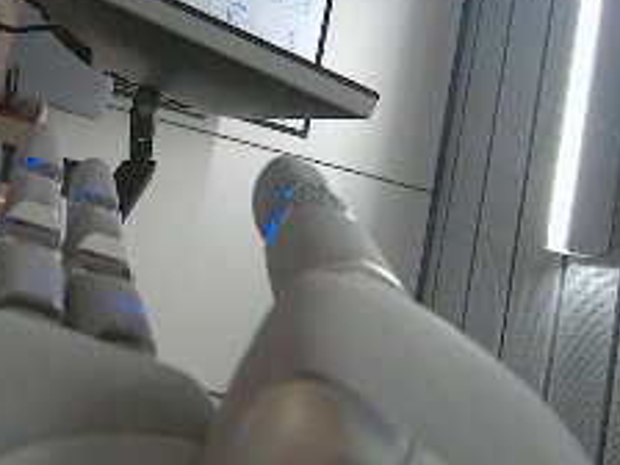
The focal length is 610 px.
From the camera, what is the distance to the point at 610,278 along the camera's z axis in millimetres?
1771

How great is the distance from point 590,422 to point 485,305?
431mm

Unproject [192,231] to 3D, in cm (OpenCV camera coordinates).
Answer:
(-41.8, -0.4, 212.8)

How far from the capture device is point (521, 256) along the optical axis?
6.604 ft

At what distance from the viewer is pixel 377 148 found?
7.657 feet

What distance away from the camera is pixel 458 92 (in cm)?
238.4

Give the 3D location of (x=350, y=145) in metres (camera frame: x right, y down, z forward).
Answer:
(0.123, -0.296, 2.299)

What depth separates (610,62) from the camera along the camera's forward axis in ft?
5.803

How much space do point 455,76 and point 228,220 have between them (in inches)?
38.16

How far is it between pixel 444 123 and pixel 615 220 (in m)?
0.769

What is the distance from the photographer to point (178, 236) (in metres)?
2.112

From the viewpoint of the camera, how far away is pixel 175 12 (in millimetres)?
522

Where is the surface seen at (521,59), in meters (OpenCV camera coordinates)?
(0.634, -0.517, 2.132)

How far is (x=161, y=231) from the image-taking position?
209.2 cm

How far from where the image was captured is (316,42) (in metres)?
1.970
